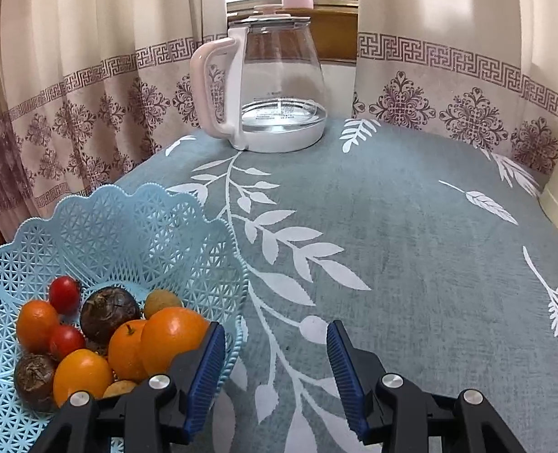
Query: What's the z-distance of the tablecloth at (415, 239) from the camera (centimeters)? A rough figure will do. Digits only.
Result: 23
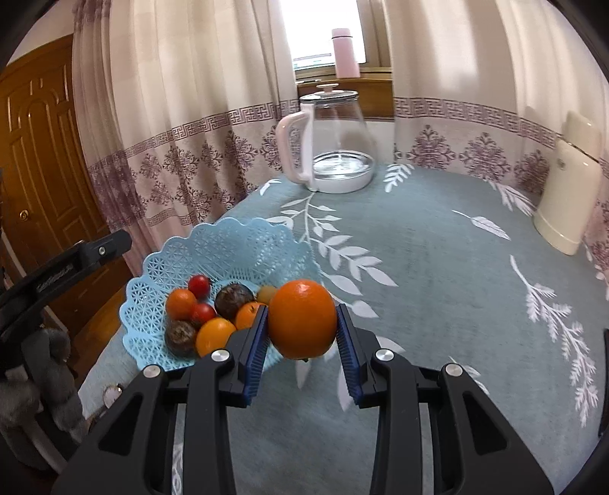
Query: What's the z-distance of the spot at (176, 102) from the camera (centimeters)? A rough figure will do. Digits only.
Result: 58
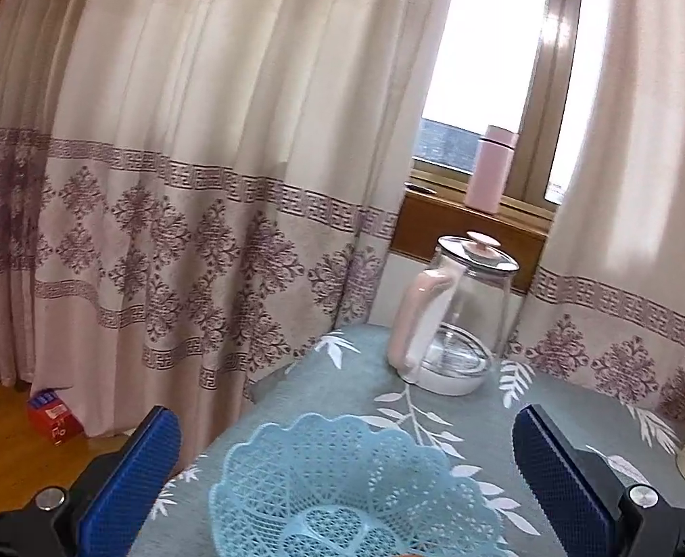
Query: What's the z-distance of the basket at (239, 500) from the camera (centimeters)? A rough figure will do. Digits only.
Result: 26
